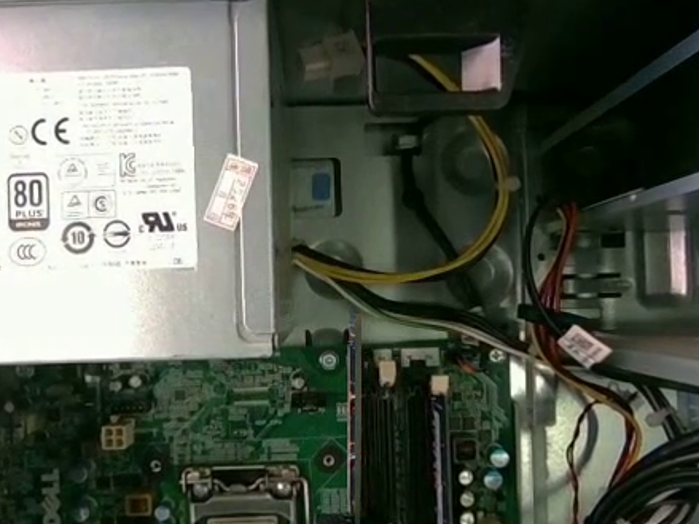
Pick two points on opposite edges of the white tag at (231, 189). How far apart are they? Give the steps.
True size: about 1.5 cm
Opposite edges: (219, 227), (243, 158)
Apparent size = sqrt((243 - 219)^2 + (227 - 158)^2) = 73 px
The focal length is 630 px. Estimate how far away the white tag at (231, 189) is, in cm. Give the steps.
Distance from the camera = focal length * true size / apparent size = 630 * 1.5 / 73 = 12.9 cm
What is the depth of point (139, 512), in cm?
26.5
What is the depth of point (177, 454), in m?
0.27
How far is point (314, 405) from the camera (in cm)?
27.2
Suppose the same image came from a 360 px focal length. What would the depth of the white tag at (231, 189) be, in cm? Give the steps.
Distance from the camera = focal length * true size / apparent size = 360 * 1.5 / 73 = 7.4 cm
